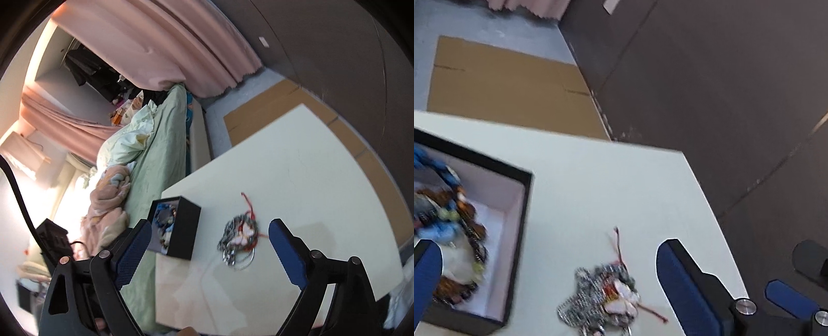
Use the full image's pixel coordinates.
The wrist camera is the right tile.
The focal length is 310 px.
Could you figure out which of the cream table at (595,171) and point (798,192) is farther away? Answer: point (798,192)
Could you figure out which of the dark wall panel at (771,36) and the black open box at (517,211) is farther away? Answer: dark wall panel
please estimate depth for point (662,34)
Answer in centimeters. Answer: 100.3
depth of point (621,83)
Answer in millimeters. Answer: 1171
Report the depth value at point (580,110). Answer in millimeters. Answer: 1205
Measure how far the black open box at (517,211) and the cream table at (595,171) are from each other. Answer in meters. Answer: 0.150
